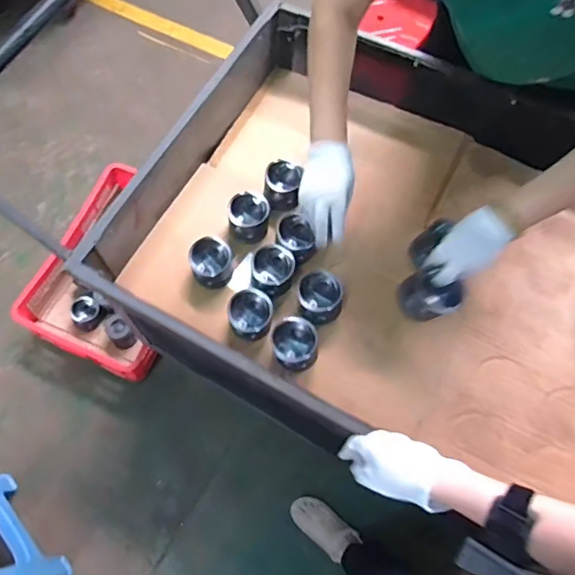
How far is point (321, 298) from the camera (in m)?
0.904
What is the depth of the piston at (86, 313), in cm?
152.9
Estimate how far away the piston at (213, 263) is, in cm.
98.7
